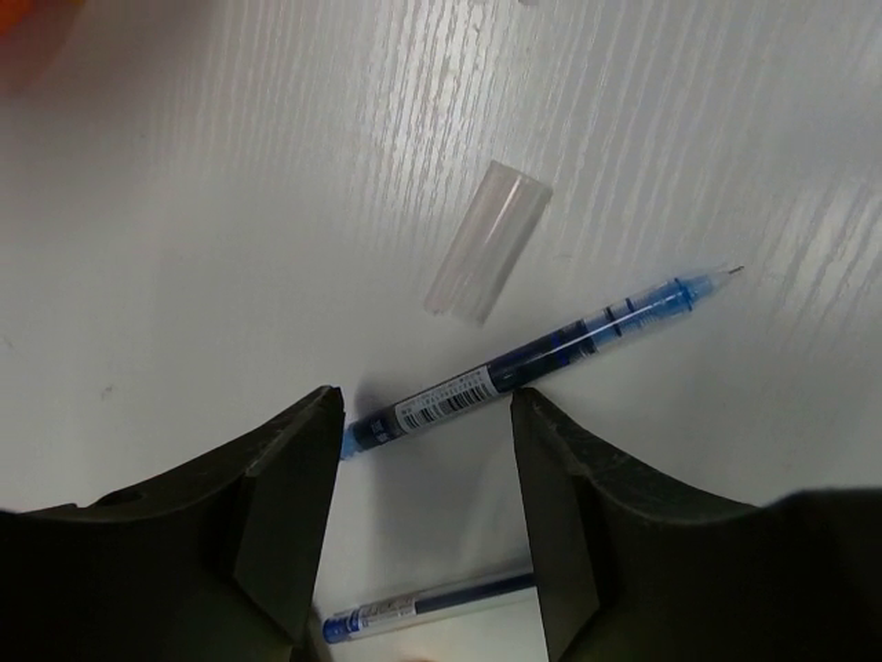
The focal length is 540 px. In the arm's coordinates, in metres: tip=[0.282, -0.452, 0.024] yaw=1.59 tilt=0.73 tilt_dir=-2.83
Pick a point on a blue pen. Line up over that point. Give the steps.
Blue pen: pixel (580, 338)
Spot straight below the gripper: (425, 395)
Offset right in the picture ≈ 0.041 m
Offset up in the picture ≈ 0.018 m
Picture right, in the arm's axes = (cos(yaw), sin(yaw)) = (cos(1.59), sin(1.59)) = (-0.019, 1.000)
Picture up, in the arm's axes = (-sin(yaw), cos(yaw)) = (-1.000, -0.019)
Move = offset right × picture right + offset up × picture up = 0.041 × (-0.019, 1.000) + 0.018 × (-1.000, -0.019) = (-0.019, 0.041) m
New position = tip + move = (0.282, -0.452) + (-0.019, 0.041) = (0.263, -0.411) m
Length of the move = √((-0.019)² + 0.041²) = 0.045 m
Lined up before the move (within 0.02 m)? 0.045 ≥ 0.02, so no
